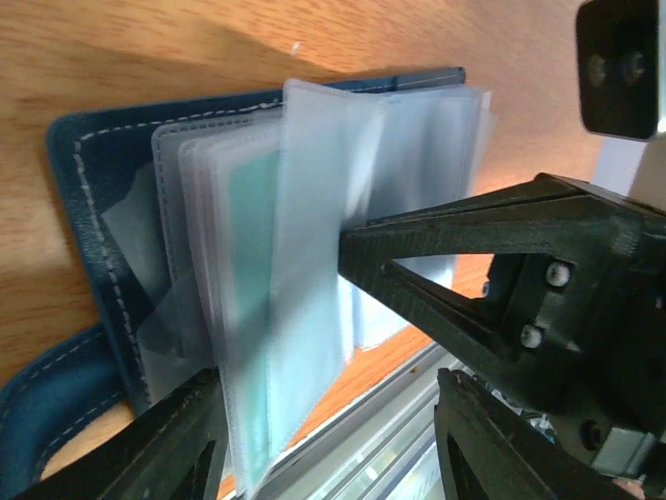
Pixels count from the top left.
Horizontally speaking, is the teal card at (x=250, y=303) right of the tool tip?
no

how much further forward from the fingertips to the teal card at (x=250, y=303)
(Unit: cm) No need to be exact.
1 centimeter

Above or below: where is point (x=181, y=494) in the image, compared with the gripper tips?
below

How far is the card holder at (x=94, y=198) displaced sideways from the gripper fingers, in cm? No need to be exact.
left 4 centimeters

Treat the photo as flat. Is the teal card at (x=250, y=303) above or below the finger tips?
above

